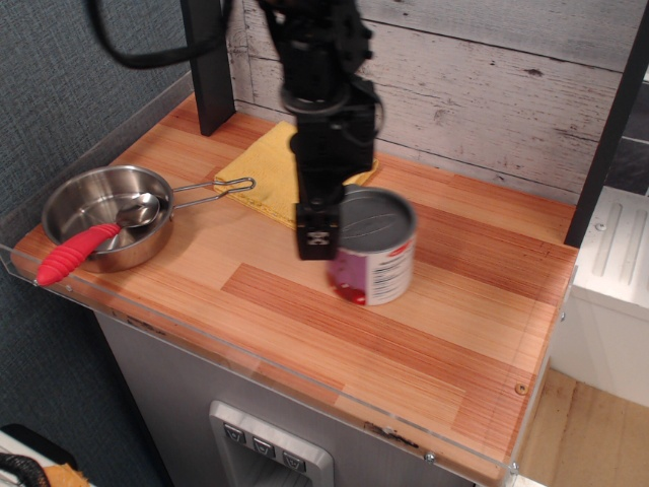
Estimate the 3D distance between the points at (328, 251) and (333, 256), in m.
0.005
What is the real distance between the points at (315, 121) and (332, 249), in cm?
9.0
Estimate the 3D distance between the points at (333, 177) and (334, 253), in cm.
5.4
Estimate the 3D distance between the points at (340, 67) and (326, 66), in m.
0.013
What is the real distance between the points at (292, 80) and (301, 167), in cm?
5.6
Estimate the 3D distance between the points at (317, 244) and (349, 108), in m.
0.095
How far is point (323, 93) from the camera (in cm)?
33.6
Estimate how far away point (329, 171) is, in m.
0.371
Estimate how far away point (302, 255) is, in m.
0.397
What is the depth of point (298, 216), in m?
0.367
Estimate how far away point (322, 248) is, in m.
0.401
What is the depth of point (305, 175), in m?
0.370
